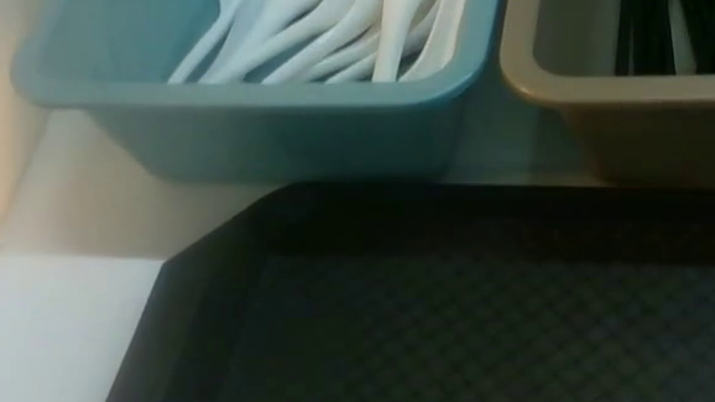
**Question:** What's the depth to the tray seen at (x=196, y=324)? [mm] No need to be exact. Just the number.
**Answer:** 507

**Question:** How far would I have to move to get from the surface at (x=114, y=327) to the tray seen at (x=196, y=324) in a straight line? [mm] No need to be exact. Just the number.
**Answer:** 64

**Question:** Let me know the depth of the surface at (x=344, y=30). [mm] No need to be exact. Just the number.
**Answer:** 619

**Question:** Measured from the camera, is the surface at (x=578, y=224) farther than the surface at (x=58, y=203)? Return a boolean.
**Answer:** false

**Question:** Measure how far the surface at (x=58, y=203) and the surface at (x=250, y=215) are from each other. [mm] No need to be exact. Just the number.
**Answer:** 126

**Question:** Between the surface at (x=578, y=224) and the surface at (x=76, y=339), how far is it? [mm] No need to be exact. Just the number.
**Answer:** 247

